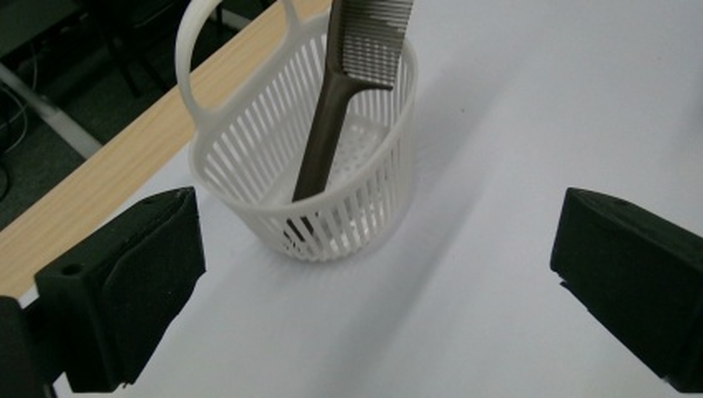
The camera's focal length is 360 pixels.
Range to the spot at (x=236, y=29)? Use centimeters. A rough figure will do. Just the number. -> 146
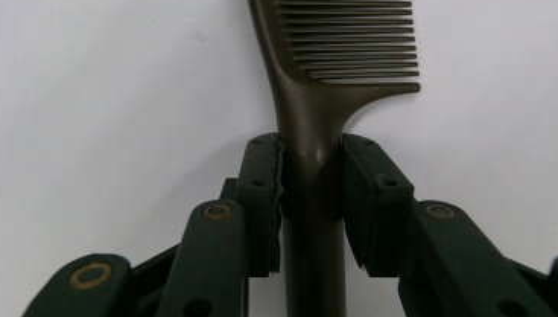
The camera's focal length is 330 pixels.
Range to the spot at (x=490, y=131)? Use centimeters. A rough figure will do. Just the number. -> 10
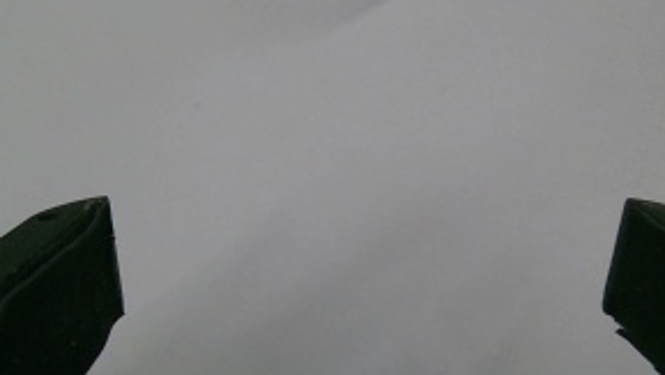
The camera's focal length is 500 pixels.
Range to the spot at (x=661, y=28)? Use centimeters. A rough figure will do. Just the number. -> 24
